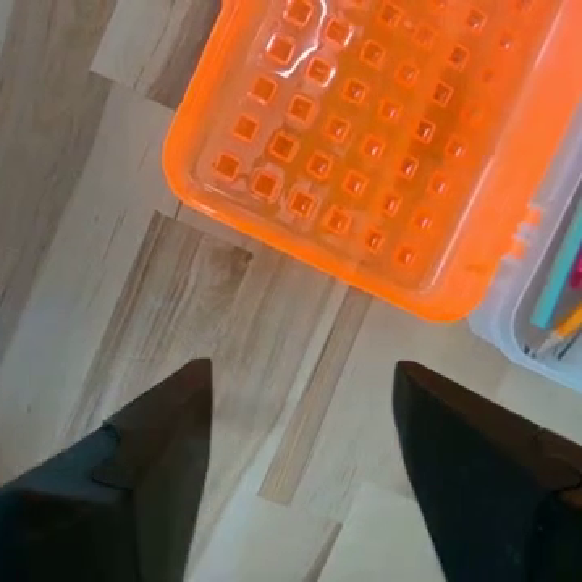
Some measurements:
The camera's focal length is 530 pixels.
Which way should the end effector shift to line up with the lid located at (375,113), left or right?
right
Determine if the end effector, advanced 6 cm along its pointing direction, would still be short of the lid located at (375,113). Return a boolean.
true
